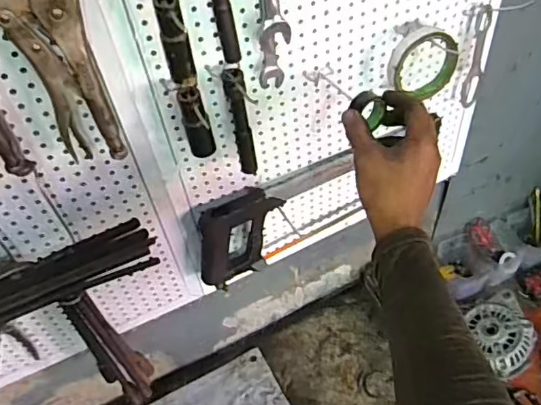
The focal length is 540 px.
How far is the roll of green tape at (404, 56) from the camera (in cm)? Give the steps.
Opposite edges: (442, 30), (411, 98)
Real span ≈ 9.0 cm
Span in the image = √((442 - 411)² + (98 - 30)²) = 75 px
Depth = focal length × real span / span in the image = 540 × 9.0 / 75 = 64.8 cm
